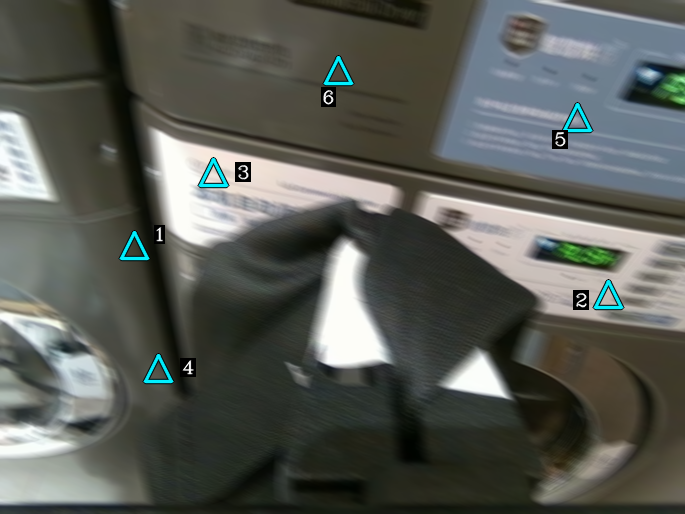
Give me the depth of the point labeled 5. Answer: approx. 11.0 inches
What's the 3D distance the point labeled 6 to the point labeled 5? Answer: approx. 5.8 inches
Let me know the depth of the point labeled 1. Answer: approx. 18.9 inches
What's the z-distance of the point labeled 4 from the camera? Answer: approx. 25.2 inches
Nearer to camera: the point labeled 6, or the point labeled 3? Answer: the point labeled 6
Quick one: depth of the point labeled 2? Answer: approx. 15.4 inches
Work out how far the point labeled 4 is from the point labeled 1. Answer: approx. 9.1 inches
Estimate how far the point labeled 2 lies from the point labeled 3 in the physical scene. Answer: approx. 13.3 inches
